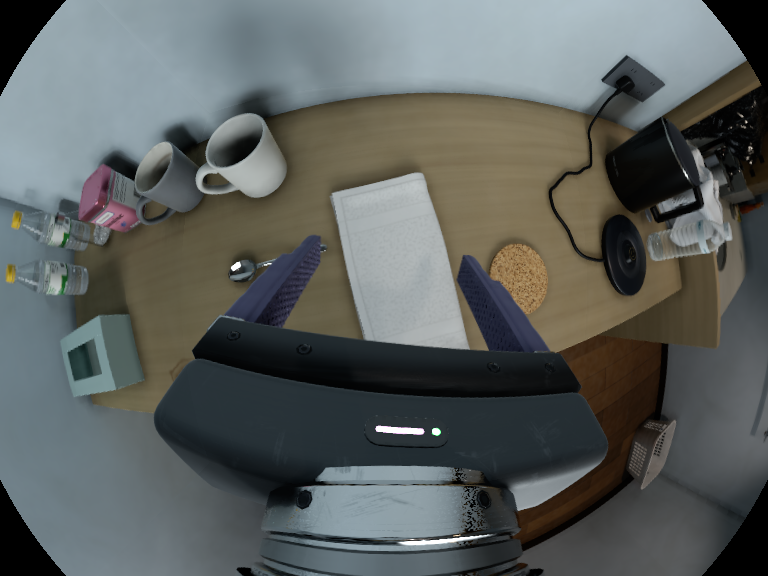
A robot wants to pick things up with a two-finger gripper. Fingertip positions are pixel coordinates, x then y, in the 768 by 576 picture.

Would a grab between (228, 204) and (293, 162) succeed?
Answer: No

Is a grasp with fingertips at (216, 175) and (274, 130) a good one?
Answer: Yes

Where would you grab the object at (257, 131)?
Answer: [[217, 177], [273, 129]]

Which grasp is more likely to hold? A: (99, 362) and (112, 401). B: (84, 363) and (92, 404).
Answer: A

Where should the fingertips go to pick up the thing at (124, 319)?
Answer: [[97, 366], [106, 399]]

